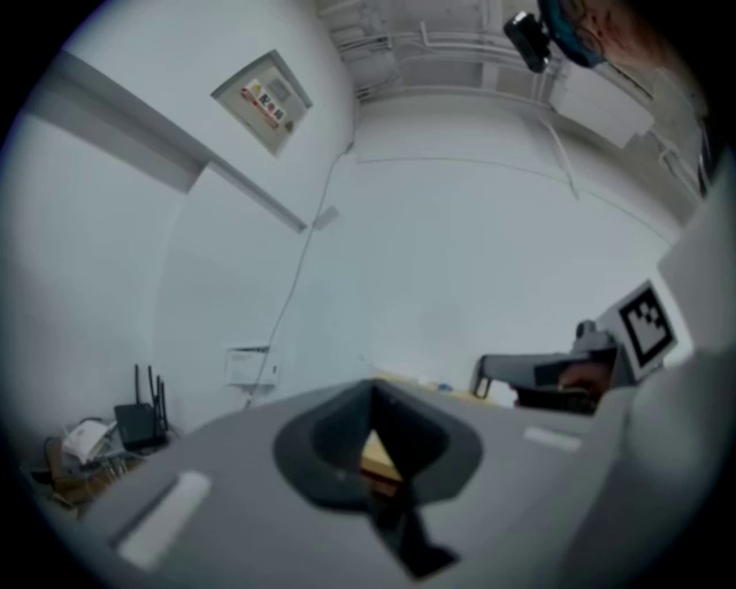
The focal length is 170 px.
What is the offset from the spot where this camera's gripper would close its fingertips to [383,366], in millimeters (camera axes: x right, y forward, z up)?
(66, 750, -323)

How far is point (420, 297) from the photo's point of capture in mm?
866

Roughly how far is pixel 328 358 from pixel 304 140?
132.2 centimetres

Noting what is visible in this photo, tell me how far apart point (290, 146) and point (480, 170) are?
1.16 meters

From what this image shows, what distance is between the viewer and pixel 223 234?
60.4cm

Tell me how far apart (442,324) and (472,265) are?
34.6cm

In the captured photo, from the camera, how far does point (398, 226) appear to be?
0.97m

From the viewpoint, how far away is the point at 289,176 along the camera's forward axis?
31.41 inches

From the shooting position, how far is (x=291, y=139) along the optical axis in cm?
73.4

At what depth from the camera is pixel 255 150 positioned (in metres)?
0.58

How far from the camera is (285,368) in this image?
3.340 ft

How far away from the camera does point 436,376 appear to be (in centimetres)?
77.3

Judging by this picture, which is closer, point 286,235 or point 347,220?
point 286,235

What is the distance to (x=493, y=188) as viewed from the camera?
83.0cm

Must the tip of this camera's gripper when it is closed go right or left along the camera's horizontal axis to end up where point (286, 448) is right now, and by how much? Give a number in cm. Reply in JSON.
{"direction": "left", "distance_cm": 3.4}

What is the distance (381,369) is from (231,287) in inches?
33.07

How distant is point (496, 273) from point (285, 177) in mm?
1213

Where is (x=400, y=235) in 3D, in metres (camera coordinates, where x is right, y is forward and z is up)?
(0.180, 0.957, 0.337)

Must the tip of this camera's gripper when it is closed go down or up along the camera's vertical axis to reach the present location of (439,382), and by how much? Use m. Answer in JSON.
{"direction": "down", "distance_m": 0.381}

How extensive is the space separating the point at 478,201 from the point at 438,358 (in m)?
0.91

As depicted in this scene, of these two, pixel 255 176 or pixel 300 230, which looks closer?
pixel 255 176

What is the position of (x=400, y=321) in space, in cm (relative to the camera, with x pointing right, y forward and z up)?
(16.1, 87.4, -14.1)

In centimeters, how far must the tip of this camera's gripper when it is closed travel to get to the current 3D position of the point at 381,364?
82.0

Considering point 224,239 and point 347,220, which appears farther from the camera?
point 347,220

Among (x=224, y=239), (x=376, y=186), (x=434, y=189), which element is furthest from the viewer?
(x=376, y=186)

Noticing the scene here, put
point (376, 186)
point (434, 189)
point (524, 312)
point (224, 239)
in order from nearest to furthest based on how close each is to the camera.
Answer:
point (224, 239) → point (524, 312) → point (434, 189) → point (376, 186)

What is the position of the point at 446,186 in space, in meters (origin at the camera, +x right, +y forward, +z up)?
(0.479, 0.923, 0.664)
